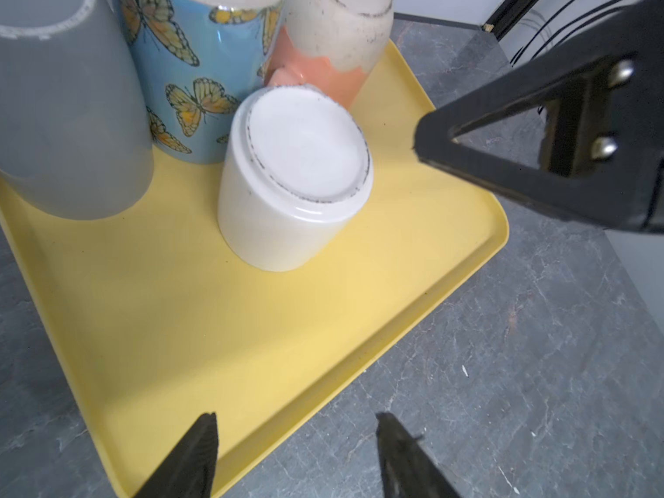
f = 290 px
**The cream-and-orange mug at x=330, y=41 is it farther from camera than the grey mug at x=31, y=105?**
yes

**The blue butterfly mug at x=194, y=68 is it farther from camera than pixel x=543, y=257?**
no

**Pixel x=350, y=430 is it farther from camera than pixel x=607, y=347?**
no

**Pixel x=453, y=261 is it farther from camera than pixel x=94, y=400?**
yes

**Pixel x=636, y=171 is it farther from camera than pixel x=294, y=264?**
no

